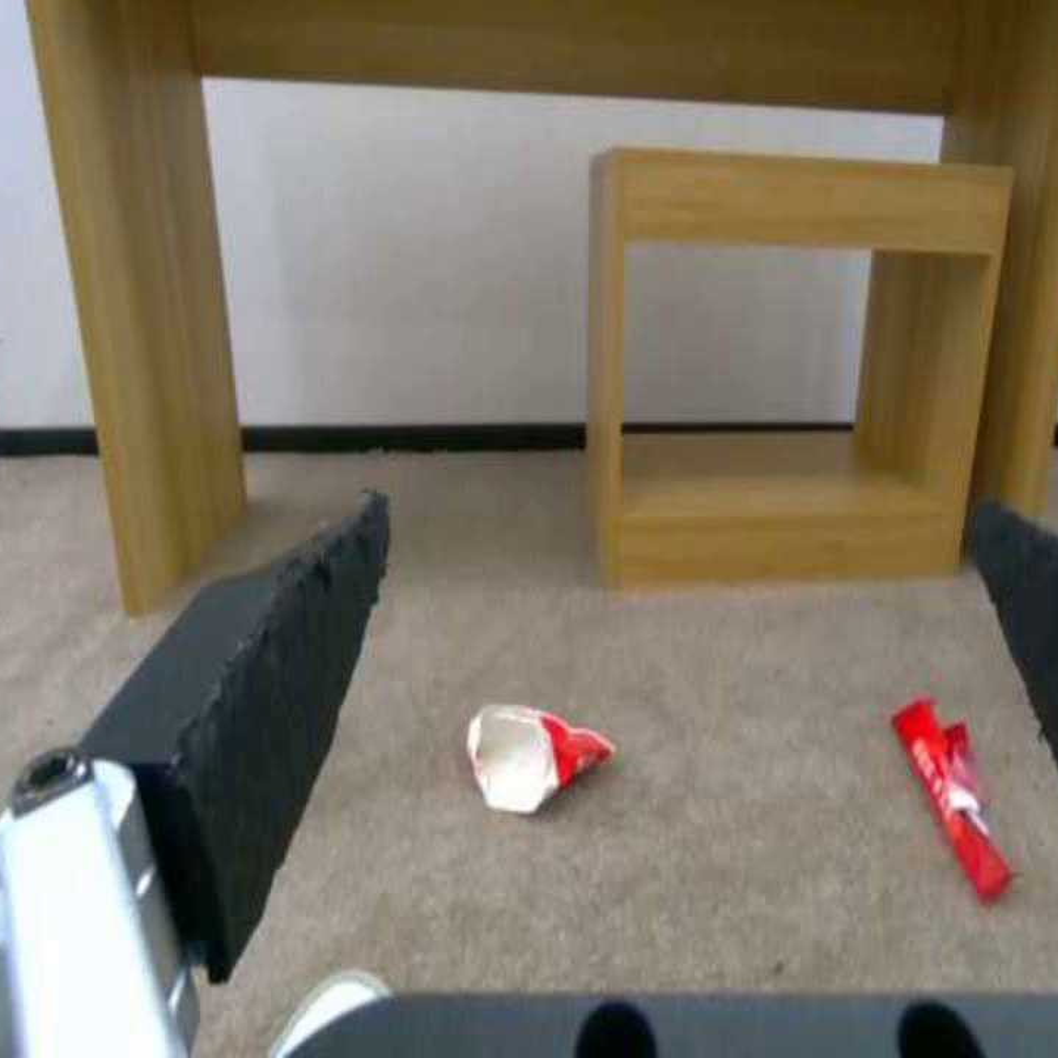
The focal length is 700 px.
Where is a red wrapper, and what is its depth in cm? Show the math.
Location: (957, 814)
Edge pixels: (917, 700), (1006, 889)
Span in pixels = √((1006 - 917)² + (889 - 700)²) = 209 px
Real span ≈ 20.5 cm
Depth = focal length × real span / span in pixels = 700 × 20.5 / 209 = 68.7 cm
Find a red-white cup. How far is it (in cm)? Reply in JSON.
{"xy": [533, 754], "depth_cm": 70.4}
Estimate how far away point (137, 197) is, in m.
0.973
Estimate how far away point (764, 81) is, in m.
1.256
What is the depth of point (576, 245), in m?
1.580
